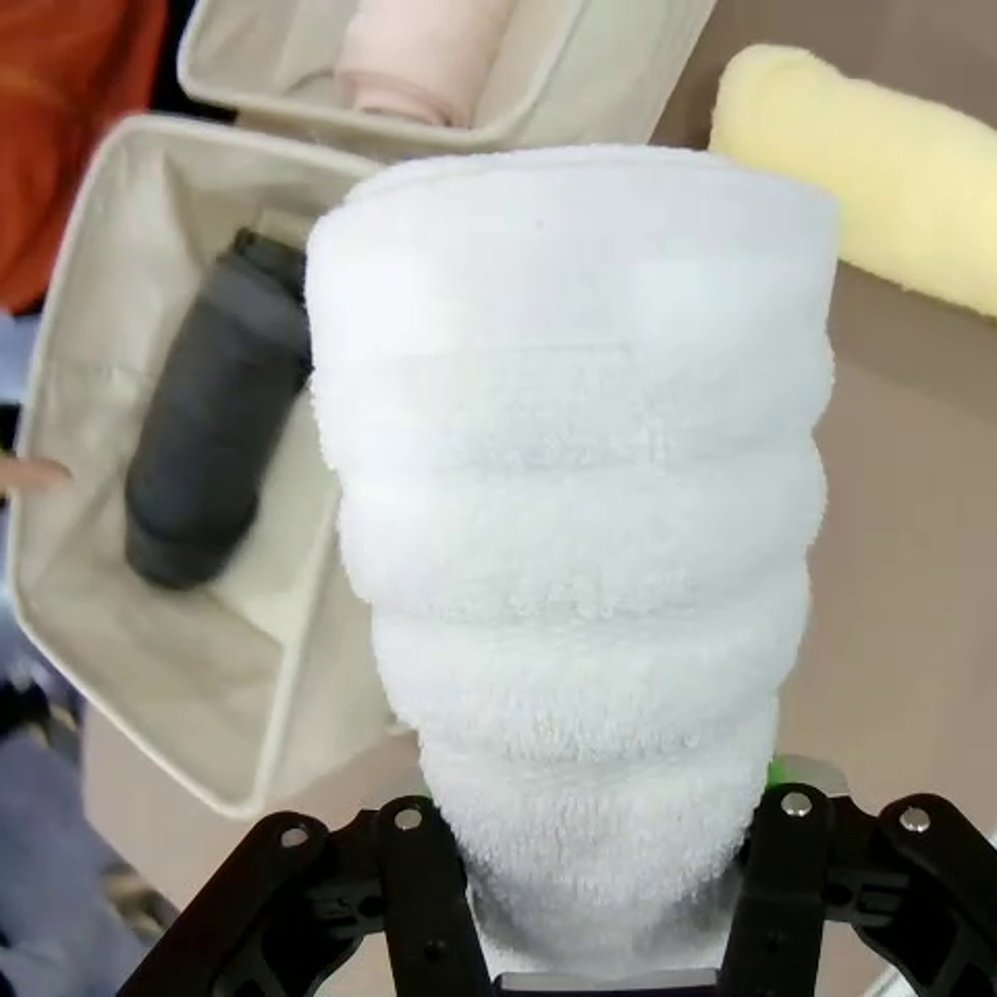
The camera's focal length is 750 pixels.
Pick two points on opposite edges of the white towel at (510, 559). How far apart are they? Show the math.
Real size ~ 6.2 cm
Edges: (343, 559), (806, 559)
Size in the image = 806 - 343 = 463 px
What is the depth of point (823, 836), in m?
0.097
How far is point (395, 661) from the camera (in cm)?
9.6
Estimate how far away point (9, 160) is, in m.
0.402
